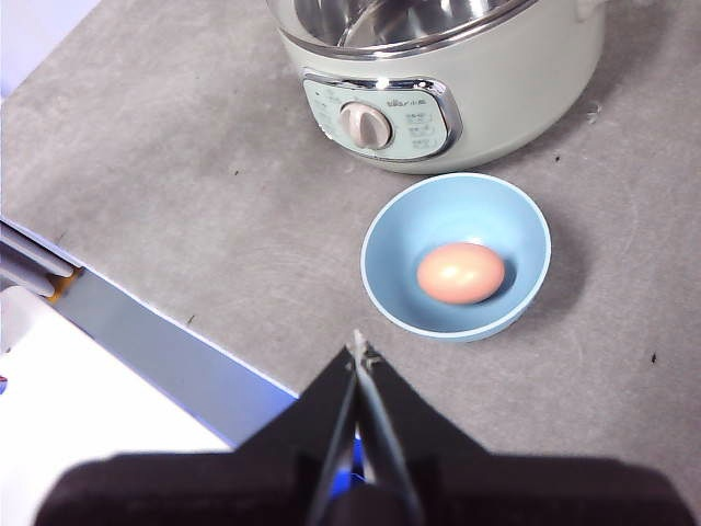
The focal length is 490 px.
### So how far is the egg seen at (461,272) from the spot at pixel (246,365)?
approx 18.3 centimetres

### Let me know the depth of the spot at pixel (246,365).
The depth is 38.7 centimetres.

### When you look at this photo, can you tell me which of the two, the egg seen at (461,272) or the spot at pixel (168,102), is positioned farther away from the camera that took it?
The spot at pixel (168,102) sits farther back.

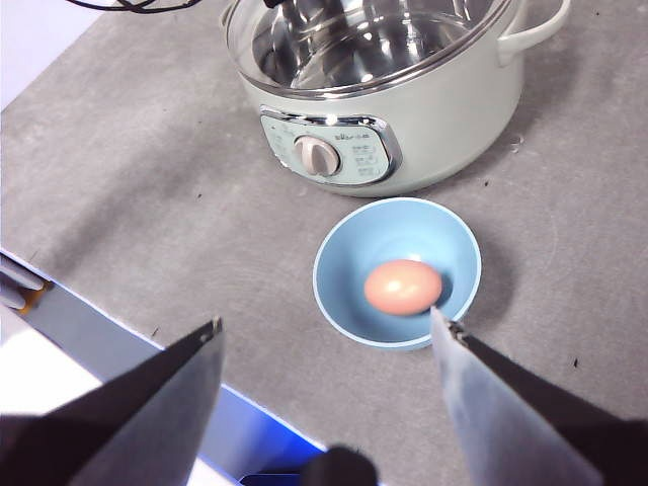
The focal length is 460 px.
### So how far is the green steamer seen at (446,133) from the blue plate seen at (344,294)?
approx 14.7 centimetres

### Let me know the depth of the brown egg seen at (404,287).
The depth is 33.4 centimetres.

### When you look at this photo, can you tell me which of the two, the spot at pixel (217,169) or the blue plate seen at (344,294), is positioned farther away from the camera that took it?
The spot at pixel (217,169) sits farther back.

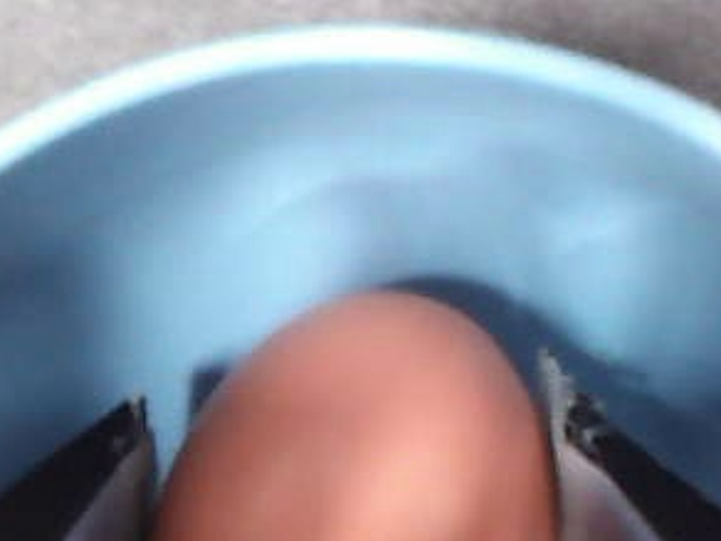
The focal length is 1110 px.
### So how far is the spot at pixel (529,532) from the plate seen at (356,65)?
approx 5.1 centimetres

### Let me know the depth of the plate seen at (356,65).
The depth is 9.7 centimetres.

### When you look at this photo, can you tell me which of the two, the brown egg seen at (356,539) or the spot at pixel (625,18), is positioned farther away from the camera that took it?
The spot at pixel (625,18) sits farther back.

